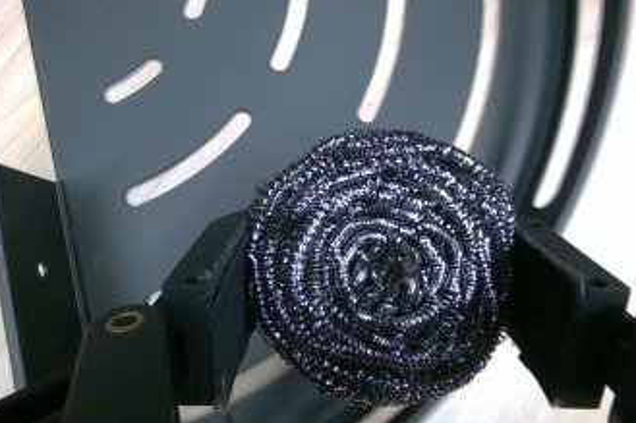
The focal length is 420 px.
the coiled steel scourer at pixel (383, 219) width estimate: 53 millimeters
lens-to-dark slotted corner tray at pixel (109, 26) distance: 166 millimeters
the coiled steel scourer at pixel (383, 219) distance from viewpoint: 83 millimeters
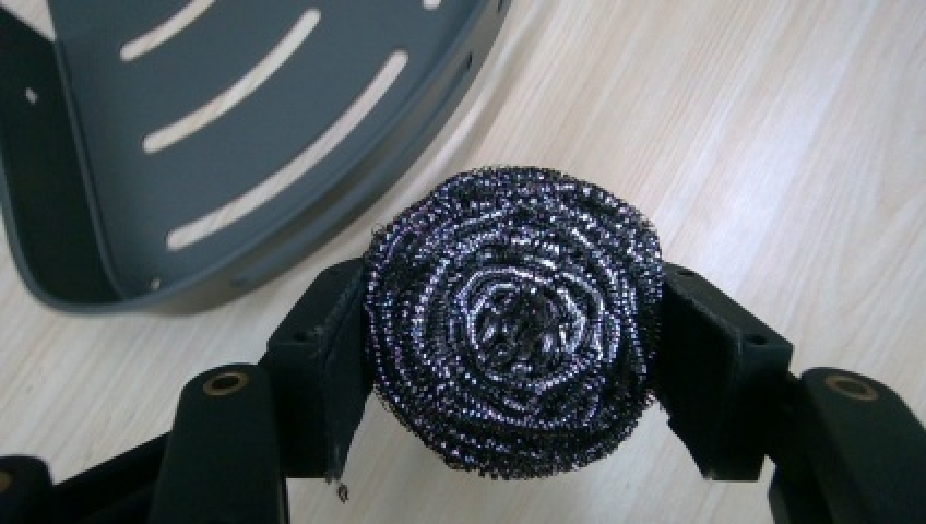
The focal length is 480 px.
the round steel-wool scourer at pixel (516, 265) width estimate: 52 millimeters
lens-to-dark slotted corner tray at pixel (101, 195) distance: 183 millimeters
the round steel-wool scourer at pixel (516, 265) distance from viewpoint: 83 millimeters
